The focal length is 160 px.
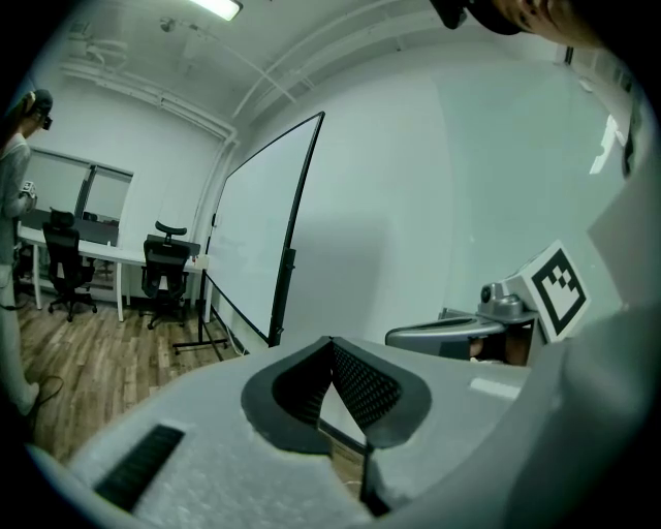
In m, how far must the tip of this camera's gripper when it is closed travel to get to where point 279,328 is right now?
0.401

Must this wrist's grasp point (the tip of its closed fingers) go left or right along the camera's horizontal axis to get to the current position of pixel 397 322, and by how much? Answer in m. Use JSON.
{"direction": "right", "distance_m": 0.285}

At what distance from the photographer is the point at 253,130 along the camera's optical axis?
245.4cm

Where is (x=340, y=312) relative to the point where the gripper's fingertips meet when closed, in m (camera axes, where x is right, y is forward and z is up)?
(0.037, 0.712, -0.219)

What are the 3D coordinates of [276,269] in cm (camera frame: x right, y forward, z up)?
(-17.7, 48.0, -2.1)

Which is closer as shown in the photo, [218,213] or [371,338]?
[371,338]

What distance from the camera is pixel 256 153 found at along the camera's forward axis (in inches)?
32.42

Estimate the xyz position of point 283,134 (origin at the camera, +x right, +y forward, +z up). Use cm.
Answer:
(-24.4, 63.9, 64.5)

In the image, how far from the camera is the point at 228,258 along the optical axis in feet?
2.538

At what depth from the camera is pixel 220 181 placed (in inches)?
84.46

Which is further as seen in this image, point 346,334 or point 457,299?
point 346,334

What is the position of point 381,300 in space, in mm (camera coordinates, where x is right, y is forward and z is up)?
(234, 707, -178)

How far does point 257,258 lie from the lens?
1.858ft

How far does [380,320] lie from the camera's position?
2.270ft

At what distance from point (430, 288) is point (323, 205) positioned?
803 mm

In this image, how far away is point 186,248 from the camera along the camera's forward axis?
1335mm

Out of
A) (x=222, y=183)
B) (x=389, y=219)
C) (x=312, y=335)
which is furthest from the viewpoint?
(x=222, y=183)

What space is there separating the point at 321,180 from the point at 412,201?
2.236 ft

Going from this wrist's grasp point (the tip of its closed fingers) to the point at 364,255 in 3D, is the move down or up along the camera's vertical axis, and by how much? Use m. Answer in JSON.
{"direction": "up", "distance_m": 0.088}

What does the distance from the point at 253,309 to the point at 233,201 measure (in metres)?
0.756

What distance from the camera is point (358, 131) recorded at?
3.121 feet

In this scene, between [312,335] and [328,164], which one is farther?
[328,164]

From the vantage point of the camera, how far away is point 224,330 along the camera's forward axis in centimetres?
165.8

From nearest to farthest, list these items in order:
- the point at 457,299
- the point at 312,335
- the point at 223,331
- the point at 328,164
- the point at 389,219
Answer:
1. the point at 457,299
2. the point at 389,219
3. the point at 312,335
4. the point at 328,164
5. the point at 223,331

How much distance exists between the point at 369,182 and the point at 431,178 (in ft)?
1.122

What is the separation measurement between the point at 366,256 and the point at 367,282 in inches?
5.19

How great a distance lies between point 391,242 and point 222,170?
9.881 feet
